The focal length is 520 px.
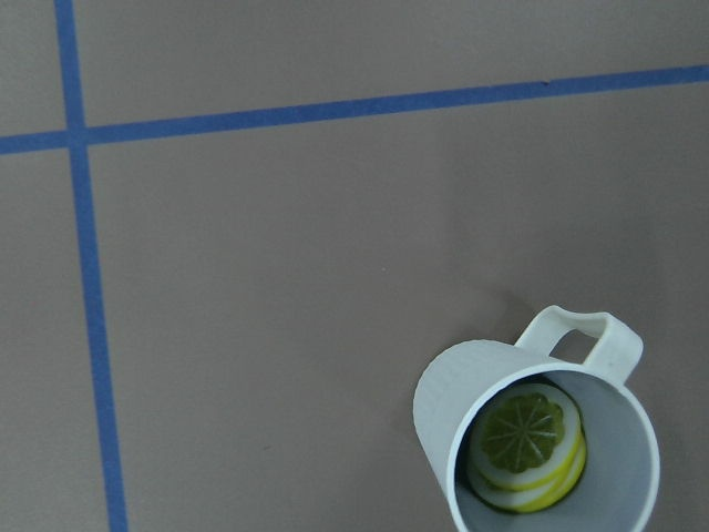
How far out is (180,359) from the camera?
0.922 ft

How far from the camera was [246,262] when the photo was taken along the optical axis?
284 millimetres

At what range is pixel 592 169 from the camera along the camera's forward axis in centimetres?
29.8

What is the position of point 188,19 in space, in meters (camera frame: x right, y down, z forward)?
(-0.092, -0.138, 0.285)

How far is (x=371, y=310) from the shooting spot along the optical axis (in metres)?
0.288

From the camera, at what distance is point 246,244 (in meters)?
0.285

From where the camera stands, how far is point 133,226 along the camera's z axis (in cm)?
28.1

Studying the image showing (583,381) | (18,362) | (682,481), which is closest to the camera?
(583,381)

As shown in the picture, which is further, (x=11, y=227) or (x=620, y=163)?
(x=620, y=163)

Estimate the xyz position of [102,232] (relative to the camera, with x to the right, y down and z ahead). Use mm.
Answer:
(-137, -20, 280)

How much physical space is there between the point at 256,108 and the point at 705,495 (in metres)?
0.340

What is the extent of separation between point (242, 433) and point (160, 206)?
5.20 inches

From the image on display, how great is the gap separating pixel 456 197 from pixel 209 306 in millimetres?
151

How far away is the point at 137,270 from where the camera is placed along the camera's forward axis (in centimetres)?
28.1

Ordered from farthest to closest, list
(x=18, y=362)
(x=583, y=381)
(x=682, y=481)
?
(x=682, y=481), (x=18, y=362), (x=583, y=381)

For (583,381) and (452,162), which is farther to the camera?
(452,162)

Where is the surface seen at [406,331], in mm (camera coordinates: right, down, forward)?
(29, 35, 289)

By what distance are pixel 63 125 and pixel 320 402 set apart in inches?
8.12

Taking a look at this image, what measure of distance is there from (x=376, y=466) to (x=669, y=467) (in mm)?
170

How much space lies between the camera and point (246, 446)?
0.926 ft

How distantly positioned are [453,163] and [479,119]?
30 mm

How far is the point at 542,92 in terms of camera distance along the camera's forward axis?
0.297 meters
